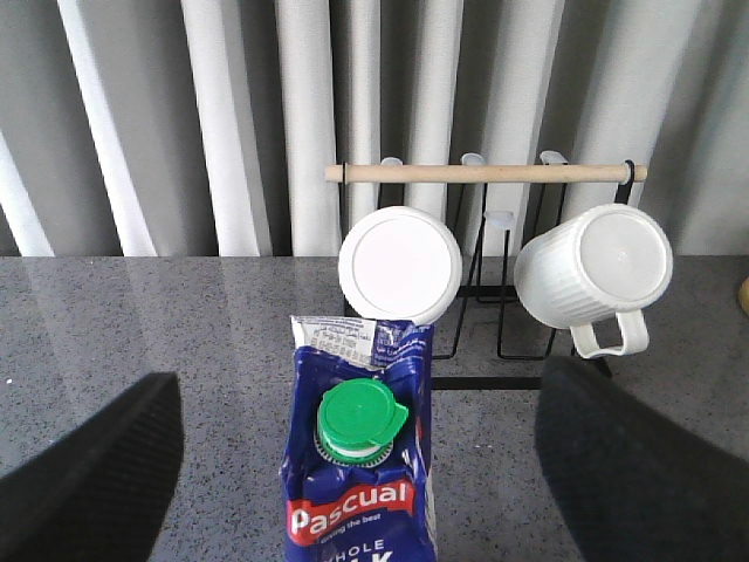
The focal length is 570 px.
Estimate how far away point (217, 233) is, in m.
0.64
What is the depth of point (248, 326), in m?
0.55
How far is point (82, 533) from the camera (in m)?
0.07
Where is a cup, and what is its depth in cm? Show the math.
Pixel: (602, 266)
Opposite edges: (538, 320), (671, 251)
Apparent size = √((671 − 538)² + (320 − 251)²) = 150 px
Physical size ≈ 11.0 cm
Distance from the camera = focal length × physical size ÷ apparent size = 570 × 11.0 ÷ 150 = 41.8 cm
